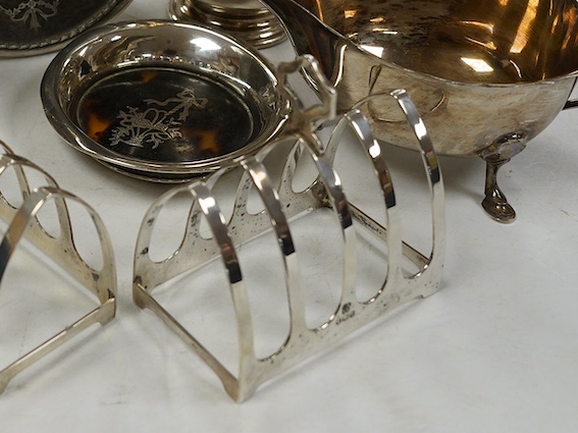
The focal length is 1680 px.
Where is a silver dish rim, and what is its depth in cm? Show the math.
Position in the image: (118, 39)
Opposite edges: (40, 87), (292, 103)
Size in the image = √((292 − 40)² + (103 − 87)²) = 253 px
Actual size ≈ 9.6 cm
Depth = focal length × actual size ÷ size in the image = 1680 × 9.6 ÷ 253 = 63.7 cm
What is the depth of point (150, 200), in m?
0.616
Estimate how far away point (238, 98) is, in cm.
63.9
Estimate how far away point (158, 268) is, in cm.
57.0
